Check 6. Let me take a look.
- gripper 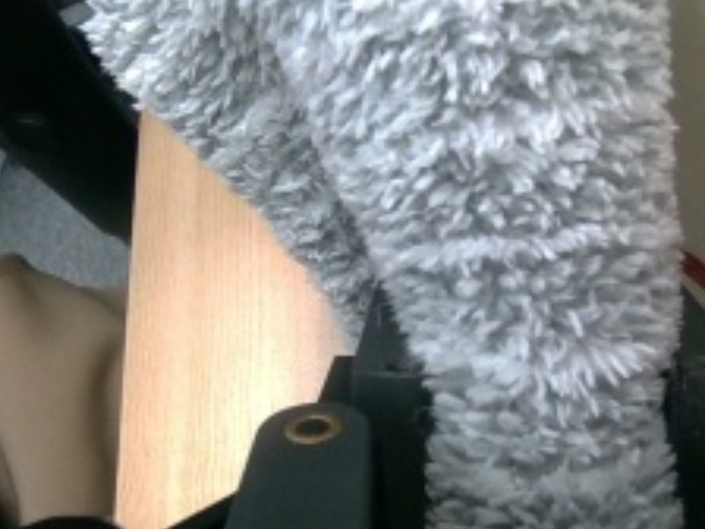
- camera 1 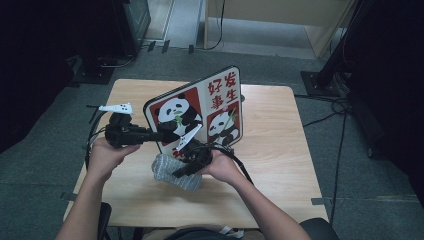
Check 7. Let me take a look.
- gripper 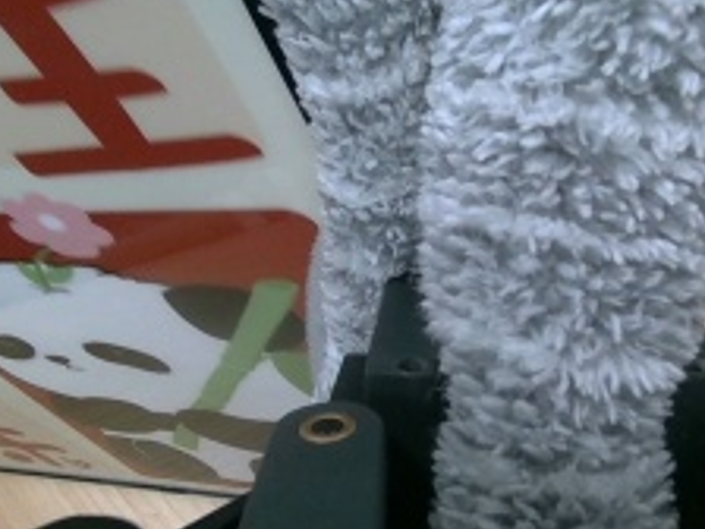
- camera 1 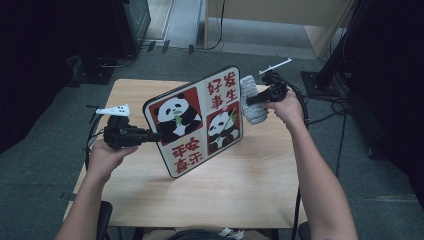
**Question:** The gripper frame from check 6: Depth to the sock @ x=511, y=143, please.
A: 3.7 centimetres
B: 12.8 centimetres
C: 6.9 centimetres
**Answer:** C

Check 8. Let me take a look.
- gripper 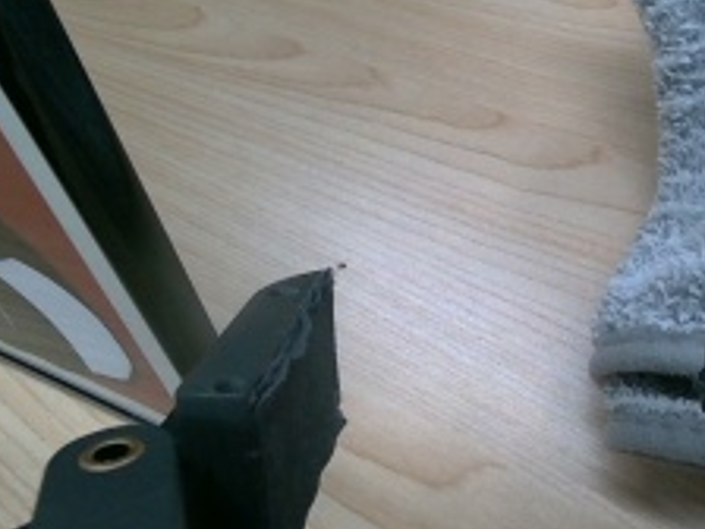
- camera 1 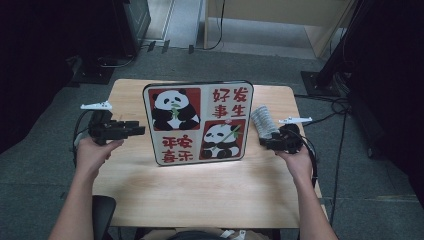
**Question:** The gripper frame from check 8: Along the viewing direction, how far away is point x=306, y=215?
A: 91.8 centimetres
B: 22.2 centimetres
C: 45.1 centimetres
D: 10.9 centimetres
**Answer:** B

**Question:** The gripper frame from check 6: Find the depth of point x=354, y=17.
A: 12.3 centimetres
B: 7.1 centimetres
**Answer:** B

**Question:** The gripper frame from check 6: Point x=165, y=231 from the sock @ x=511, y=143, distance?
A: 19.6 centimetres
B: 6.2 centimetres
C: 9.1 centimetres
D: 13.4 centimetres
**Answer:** A

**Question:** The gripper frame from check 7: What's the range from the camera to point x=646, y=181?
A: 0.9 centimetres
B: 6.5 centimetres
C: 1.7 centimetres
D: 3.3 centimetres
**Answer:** B

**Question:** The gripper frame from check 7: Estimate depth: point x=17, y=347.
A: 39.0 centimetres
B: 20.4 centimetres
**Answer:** B

